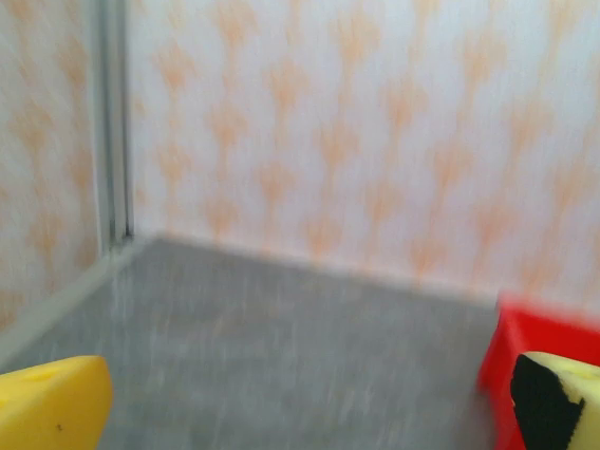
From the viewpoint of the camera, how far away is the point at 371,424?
329 millimetres

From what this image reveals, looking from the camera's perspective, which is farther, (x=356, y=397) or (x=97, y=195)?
(x=97, y=195)

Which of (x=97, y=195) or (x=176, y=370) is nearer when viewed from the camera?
(x=176, y=370)

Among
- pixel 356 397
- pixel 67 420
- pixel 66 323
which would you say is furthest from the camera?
pixel 66 323

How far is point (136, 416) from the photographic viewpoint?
1.004 feet

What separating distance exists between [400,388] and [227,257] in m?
0.276

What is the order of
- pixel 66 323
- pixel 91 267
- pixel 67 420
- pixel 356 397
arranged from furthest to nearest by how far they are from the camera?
pixel 91 267 → pixel 66 323 → pixel 356 397 → pixel 67 420

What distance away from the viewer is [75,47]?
0.466m

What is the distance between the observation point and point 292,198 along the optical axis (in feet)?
1.818

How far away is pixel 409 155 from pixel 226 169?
23.7cm

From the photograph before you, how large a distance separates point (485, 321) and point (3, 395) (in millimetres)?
498

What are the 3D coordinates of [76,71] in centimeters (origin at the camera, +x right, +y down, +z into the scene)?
(-25.8, -17.8, 47.5)

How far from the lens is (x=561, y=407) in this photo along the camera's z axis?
75mm

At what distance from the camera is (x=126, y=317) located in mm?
408

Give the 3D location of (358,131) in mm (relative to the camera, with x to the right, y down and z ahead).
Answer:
(72, -115, 511)

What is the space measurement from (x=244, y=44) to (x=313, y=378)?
38.2cm

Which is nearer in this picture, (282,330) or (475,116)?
(282,330)

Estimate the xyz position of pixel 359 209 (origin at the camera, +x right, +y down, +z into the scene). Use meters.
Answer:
(0.078, -0.020, 0.545)

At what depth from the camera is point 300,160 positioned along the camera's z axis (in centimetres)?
53.5

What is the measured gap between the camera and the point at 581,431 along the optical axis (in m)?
0.070

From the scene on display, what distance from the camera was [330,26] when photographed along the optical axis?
0.472 metres

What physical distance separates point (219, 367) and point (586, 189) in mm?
463

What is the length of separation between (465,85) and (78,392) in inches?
19.36
